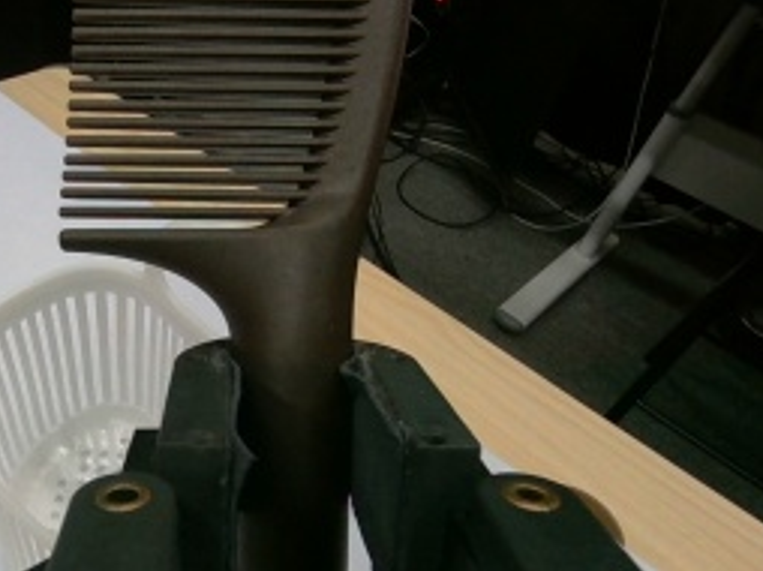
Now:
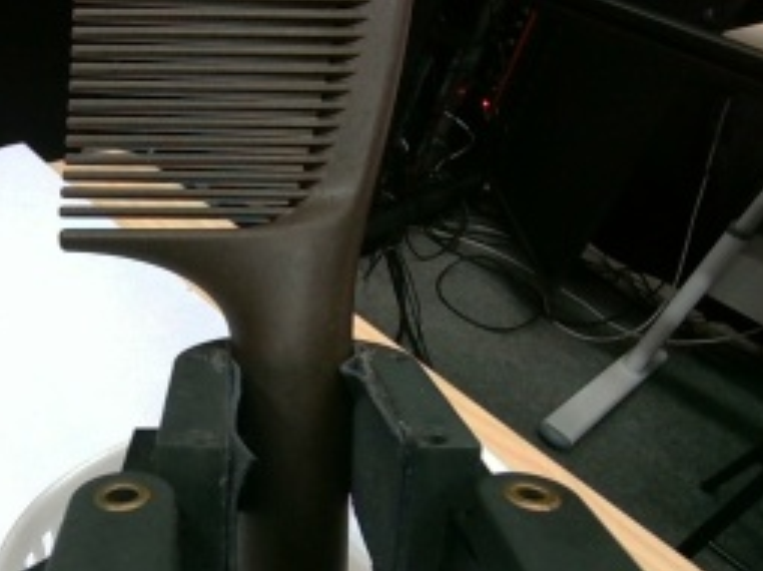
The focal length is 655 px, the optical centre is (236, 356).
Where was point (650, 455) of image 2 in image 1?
[599, 333]
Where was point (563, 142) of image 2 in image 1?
[513, 32]
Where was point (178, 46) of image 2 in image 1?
moved
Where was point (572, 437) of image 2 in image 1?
[525, 321]
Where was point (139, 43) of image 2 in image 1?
moved
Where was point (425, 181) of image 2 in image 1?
hidden
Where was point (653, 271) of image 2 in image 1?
[604, 158]
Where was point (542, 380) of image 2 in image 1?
[499, 270]
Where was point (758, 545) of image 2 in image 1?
[693, 406]
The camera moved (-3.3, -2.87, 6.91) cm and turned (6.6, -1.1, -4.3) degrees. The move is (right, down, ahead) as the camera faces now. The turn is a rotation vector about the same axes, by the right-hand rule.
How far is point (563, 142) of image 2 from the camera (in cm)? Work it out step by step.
In image 1: (513, 32)
Lens distortion: small
Without the rotation = (513, 32) rotated by (-6.6, 1.1, 4.3) degrees = (535, 140)
Shift in x = 535 - 563 = -28 px
Pixels from centre = 535 - 236 = 299 px
Depth = (focal length * move right - pixels from centre * move ahead) / shift = (655 * (-3.3) - 299 * 6.91) / (-28) = (-2161.5 - 2066.09) / (-28) = -4227.59 / (-28) = 151.0 cm
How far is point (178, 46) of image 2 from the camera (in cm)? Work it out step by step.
In image 1: it moved, so can't triangulate
Depth by eye ~ 8.1 cm
